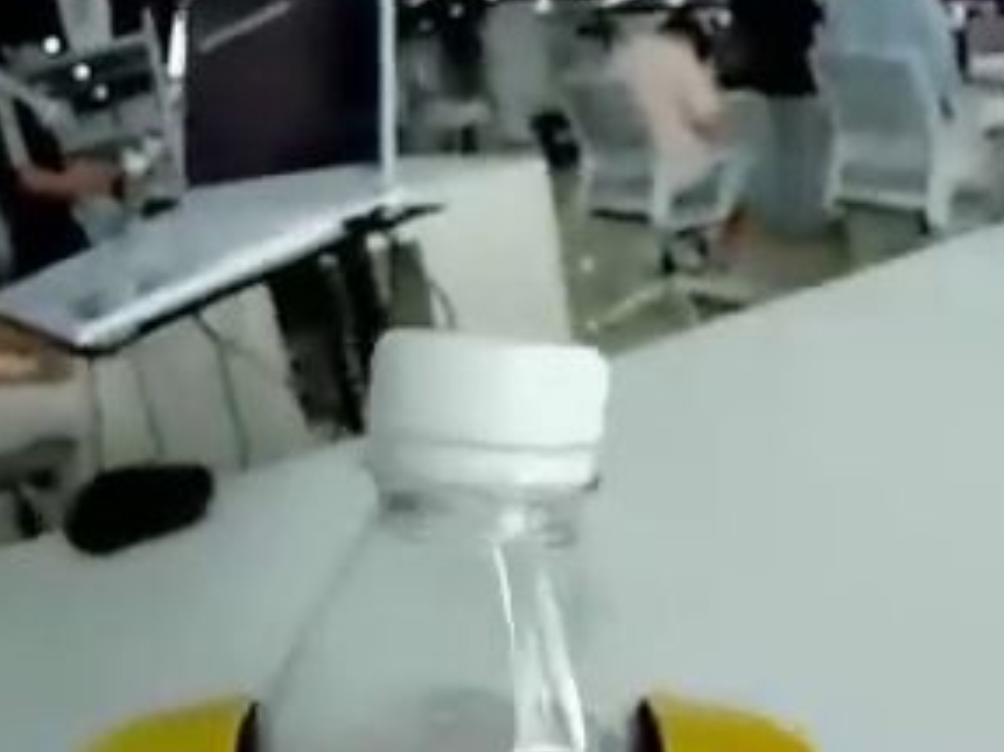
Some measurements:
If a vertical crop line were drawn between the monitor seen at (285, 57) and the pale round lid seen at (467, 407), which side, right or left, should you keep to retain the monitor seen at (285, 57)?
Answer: left
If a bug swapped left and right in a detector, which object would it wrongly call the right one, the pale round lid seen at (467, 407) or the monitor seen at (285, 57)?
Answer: the monitor
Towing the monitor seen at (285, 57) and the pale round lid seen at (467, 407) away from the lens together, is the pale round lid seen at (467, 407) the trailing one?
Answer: yes
